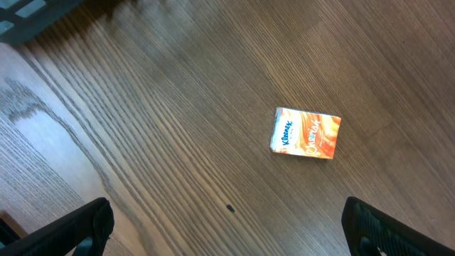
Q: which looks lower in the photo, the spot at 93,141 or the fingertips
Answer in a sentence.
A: The fingertips are lower in the photo.
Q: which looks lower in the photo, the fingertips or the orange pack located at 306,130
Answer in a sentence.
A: The fingertips are lower in the photo.
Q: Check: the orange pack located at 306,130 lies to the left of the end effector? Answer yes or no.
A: no
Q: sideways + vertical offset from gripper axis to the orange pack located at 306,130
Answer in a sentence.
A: To center the orange pack located at 306,130 on the tool axis, the gripper moves 9.0 centimetres right and 4.7 centimetres down.
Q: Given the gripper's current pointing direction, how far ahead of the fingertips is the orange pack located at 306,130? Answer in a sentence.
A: For the fingertips to be even with the orange pack located at 306,130, the arm must advance 16.7 centimetres.
